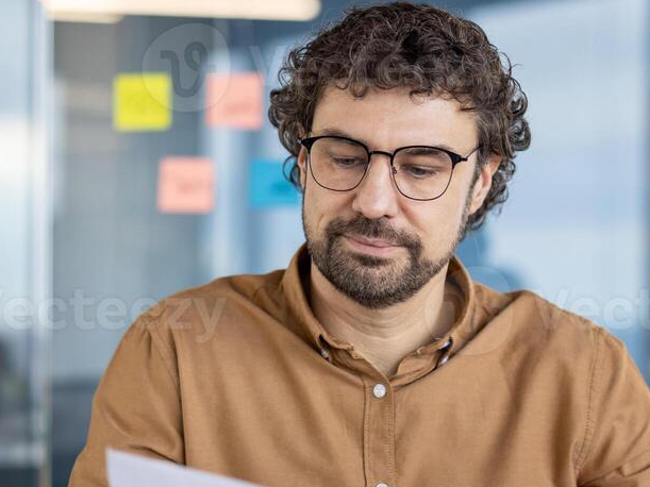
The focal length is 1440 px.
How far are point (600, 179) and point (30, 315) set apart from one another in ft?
4.94

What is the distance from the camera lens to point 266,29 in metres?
3.76

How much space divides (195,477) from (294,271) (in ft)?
2.78

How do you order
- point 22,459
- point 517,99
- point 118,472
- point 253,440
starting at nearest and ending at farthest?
point 118,472, point 253,440, point 517,99, point 22,459

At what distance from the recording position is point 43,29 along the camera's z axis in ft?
11.9

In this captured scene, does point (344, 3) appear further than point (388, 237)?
Yes

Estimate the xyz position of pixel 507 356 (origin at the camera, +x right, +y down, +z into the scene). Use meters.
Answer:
(0.24, 0.15, 1.88)

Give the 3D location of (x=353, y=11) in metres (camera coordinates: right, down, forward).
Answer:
(0.04, -0.33, 2.05)

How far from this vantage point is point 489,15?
383 centimetres

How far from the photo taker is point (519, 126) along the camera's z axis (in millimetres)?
2257

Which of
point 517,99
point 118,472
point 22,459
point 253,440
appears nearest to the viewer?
point 118,472

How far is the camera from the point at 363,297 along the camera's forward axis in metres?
1.83

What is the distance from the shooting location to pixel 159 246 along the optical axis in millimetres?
3702

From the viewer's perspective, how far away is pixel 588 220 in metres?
3.76

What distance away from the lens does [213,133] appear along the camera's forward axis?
3711mm

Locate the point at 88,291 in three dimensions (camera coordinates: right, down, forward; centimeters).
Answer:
(-60, 12, 364)

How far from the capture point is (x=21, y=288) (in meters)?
3.60

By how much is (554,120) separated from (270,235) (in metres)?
0.79

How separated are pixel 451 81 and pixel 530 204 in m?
1.92

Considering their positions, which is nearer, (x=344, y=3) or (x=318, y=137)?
(x=318, y=137)

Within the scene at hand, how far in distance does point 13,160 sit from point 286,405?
1969mm

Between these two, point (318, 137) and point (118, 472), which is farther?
point (318, 137)

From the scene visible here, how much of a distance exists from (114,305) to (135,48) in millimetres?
658
